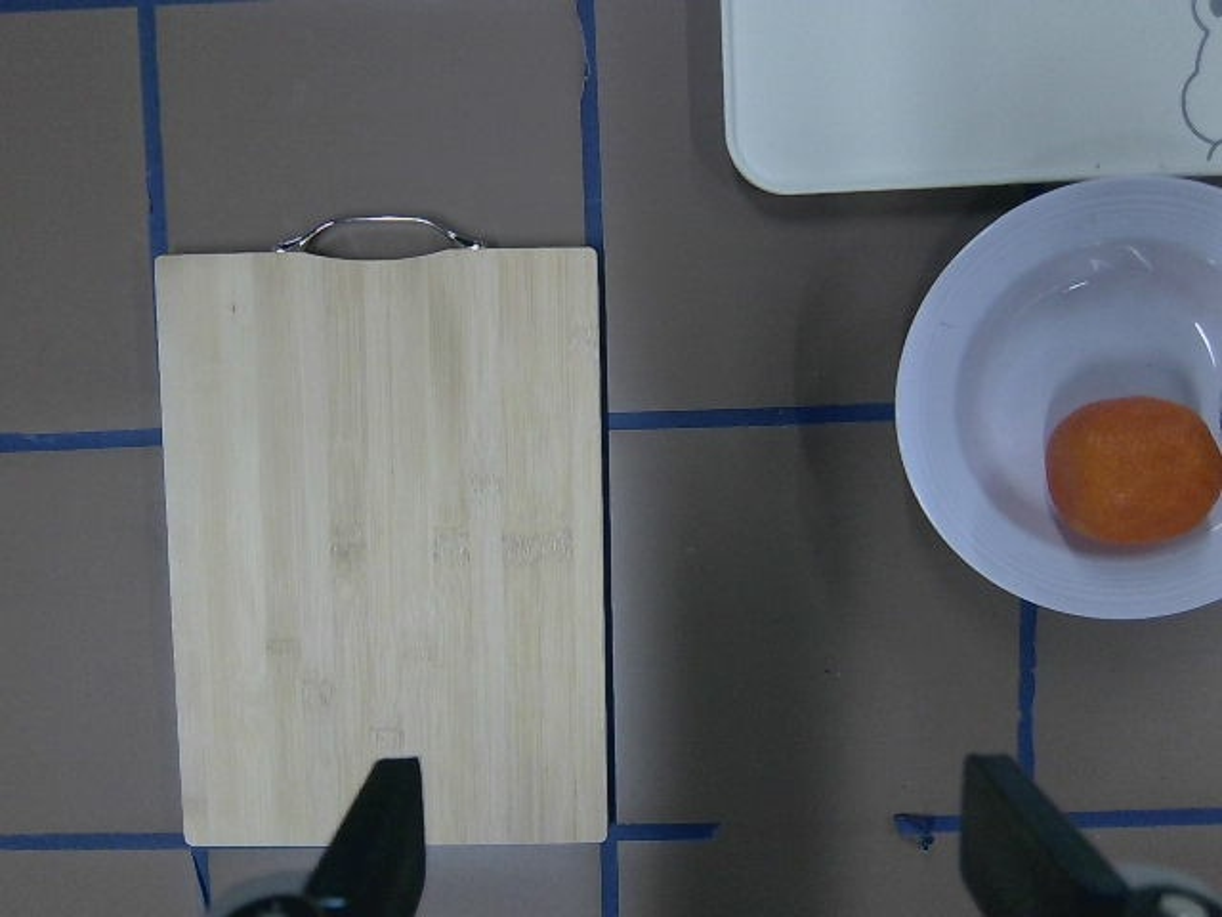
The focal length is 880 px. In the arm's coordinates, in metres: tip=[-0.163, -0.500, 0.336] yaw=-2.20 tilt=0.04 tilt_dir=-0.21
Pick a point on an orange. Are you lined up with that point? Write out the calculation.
Orange: pixel (1131, 463)
Where the gripper would land: (648, 520)
Gap right in the picture: about 0.240 m
Gap up in the picture: about 0.034 m
Picture right, in the arm's axes = (cos(yaw), sin(yaw)) = (cos(-2.20), sin(-2.20)) = (-0.589, -0.808)
Picture up, in the arm's axes = (-sin(yaw), cos(yaw)) = (0.808, -0.589)
Move = gap right * picture right + gap up * picture up = 0.240 * (-0.589, -0.808) + 0.034 * (0.808, -0.589) = (-0.114, -0.214) m
Target = tip + move = (-0.163, -0.500) + (-0.114, -0.214) = (-0.277, -0.714) m
Length of the move = sqrt((-0.114)^2 + (-0.214)^2) = 0.242 m
Lined up (within 0.02 m)? 0.242 >= 0.02, so no
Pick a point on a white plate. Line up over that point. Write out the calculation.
White plate: pixel (1083, 297)
Where the gripper would land: (648, 520)
Gap right in the picture: about 0.231 m
Gap up in the picture: about 0.120 m
Picture right, in the arm's axes = (cos(yaw), sin(yaw)) = (cos(-2.20), sin(-2.20)) = (-0.589, -0.808)
Picture up, in the arm's axes = (-sin(yaw), cos(yaw)) = (0.808, -0.589)
Move = gap right * picture right + gap up * picture up = 0.231 * (-0.589, -0.808) + 0.120 * (0.808, -0.589) = (-0.039, -0.257) m
Target = tip + move = (-0.163, -0.500) + (-0.039, -0.257) = (-0.202, -0.757) m
Length of the move = sqrt((-0.039)^2 + (-0.257)^2) = 0.260 m
Already lined up (within 0.02 m)? 0.260 >= 0.02, so no
